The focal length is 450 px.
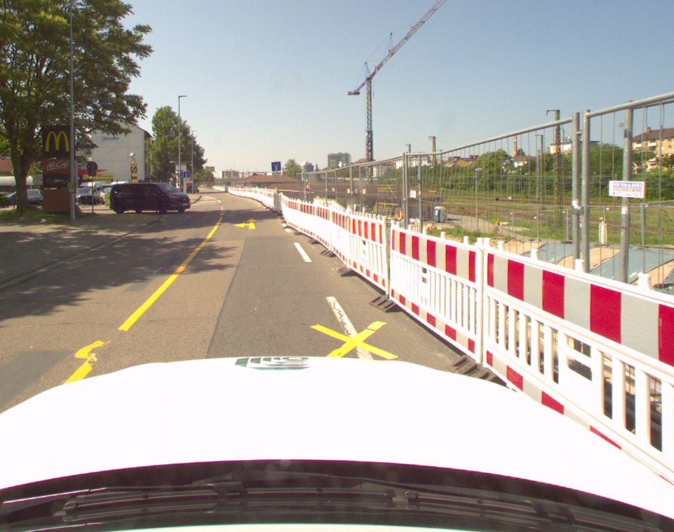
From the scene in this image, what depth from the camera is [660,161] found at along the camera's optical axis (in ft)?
9.04

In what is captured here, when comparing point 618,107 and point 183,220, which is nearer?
point 618,107

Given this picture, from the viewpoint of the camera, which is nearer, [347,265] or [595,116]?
[595,116]

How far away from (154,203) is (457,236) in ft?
74.6

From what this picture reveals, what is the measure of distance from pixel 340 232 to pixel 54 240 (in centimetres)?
963

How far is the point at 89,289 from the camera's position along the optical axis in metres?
6.75

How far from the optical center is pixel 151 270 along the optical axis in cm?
837

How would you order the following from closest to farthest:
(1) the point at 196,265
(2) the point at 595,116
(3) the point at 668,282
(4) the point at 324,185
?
(2) the point at 595,116 < (1) the point at 196,265 < (4) the point at 324,185 < (3) the point at 668,282

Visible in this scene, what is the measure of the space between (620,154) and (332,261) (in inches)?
264

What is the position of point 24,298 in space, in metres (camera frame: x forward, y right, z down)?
(6.24, -4.66, 0.52)

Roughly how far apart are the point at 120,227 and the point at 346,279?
1306 centimetres

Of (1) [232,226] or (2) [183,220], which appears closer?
(1) [232,226]

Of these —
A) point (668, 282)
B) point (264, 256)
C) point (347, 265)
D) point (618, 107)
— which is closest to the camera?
point (618, 107)

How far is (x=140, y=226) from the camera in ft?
59.2

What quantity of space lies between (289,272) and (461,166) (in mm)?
4190

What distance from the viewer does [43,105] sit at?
21.8m

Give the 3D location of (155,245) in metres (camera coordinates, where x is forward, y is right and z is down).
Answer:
(12.19, -5.17, -0.52)

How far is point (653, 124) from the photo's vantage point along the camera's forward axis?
105 inches

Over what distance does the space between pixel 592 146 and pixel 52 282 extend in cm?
801

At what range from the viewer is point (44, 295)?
6.52m

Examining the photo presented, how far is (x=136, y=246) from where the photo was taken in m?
12.1

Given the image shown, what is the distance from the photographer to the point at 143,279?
7544 mm

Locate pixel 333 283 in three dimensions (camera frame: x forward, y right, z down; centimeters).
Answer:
(752, -12, 26)
